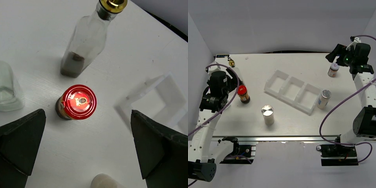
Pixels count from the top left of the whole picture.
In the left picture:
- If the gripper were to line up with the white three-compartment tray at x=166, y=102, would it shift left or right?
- right
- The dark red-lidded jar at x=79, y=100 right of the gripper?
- no
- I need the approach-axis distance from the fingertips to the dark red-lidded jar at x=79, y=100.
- 8.8 centimeters
